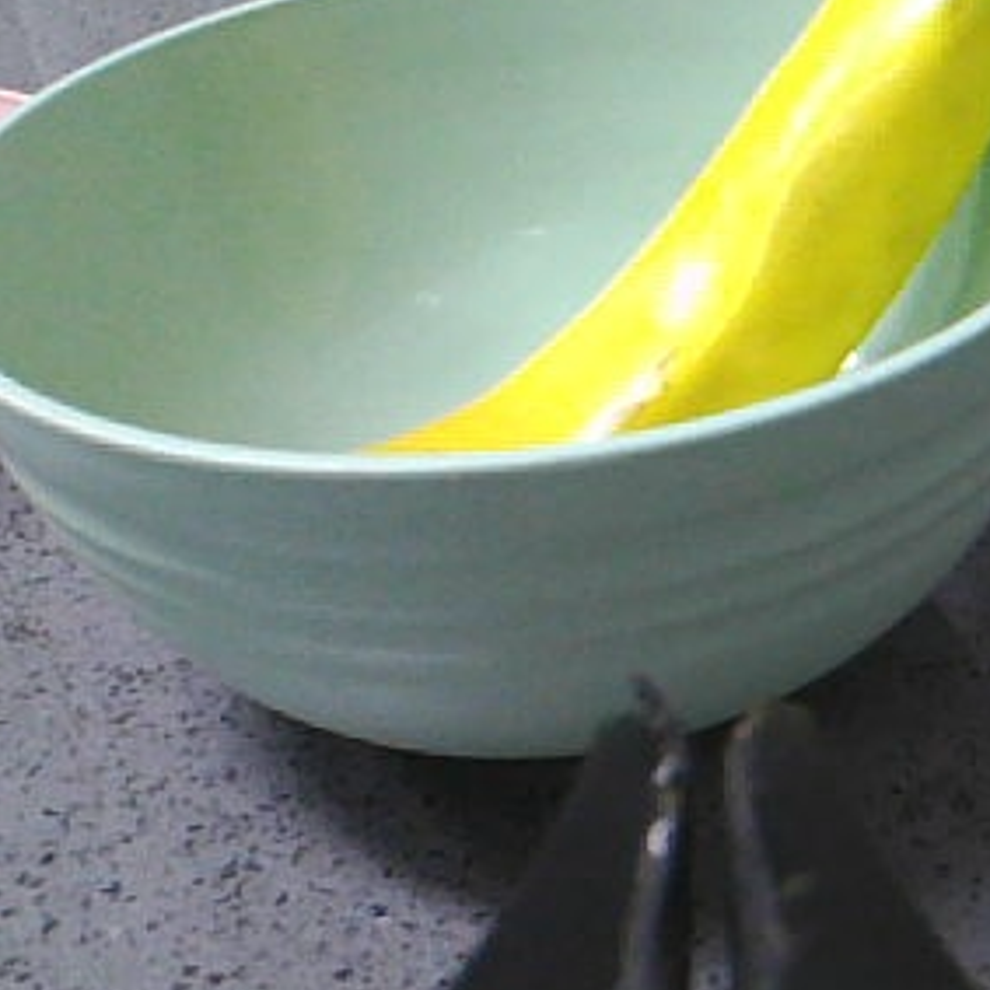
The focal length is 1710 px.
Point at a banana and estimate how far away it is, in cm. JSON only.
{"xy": [820, 201], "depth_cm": 29.5}
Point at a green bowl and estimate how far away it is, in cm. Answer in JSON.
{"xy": [306, 211], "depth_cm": 36.3}
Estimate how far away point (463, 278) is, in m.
0.375
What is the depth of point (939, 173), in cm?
29.6
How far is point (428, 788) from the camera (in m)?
0.288
